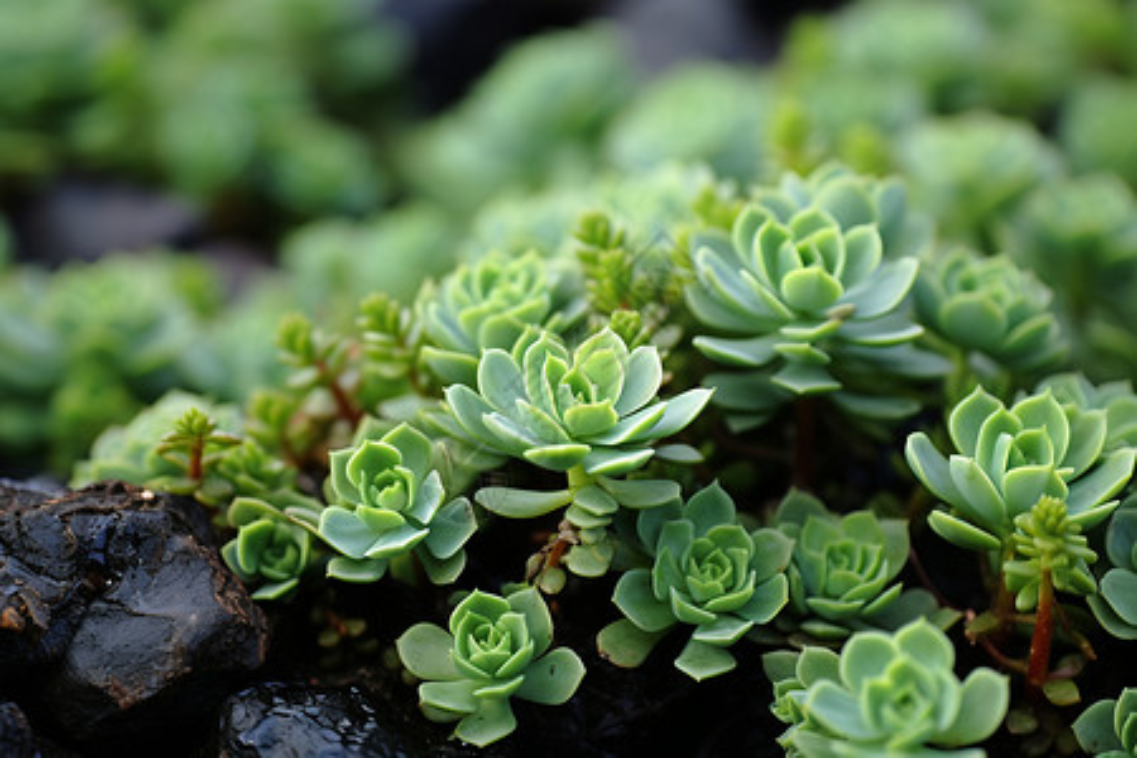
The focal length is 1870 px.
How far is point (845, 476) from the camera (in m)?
0.48
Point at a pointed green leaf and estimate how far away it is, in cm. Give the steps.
Location: (521, 501)
Edges: (476, 499), (569, 501)
Span in pixels = sqrt((569 - 476)**2 + (501 - 499)**2) = 93 px
Physical span ~ 2.0 cm
Depth = focal length * physical span / span in pixels = 1870 * 2.0 / 93 = 40.2 cm
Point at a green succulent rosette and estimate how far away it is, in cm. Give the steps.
Location: (574, 405)
Edges: (448, 400), (701, 410)
Span in pixels = sqrt((701 - 448)**2 + (410 - 400)**2) = 253 px
Physical span ~ 5.3 cm
Depth = focal length * physical span / span in pixels = 1870 * 5.3 / 253 = 39.2 cm
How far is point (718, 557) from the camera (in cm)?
39.9
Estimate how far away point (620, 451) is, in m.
0.39
